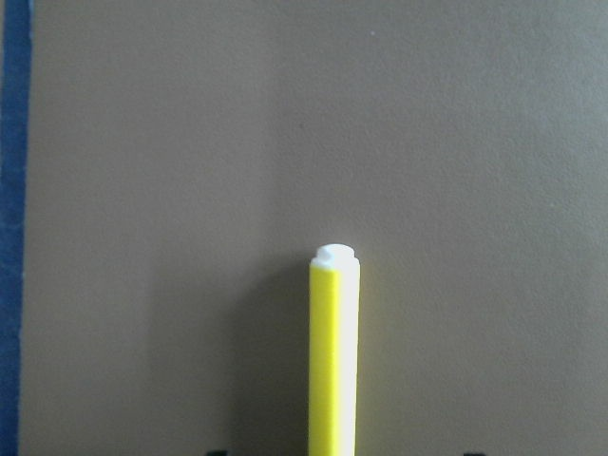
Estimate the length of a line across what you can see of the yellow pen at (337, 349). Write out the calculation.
Actual size ≈ 1.5 cm
Opposite edges: (310, 349), (356, 350)
Size in the image = √((356 - 310)² + (350 - 349)²) = 46 px
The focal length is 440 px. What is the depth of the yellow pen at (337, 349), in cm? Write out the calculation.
Distance from the camera = focal length · actual size / size in the image = 440 · 1.5 / 46 = 14.3 cm
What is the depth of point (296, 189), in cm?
14.8
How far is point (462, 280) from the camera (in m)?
0.151
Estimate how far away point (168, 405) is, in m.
0.154
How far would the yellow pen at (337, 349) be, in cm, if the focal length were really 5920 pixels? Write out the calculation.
Distance from the camera = focal length · actual size / size in the image = 5920 · 1.5 / 46 = 193.0 cm
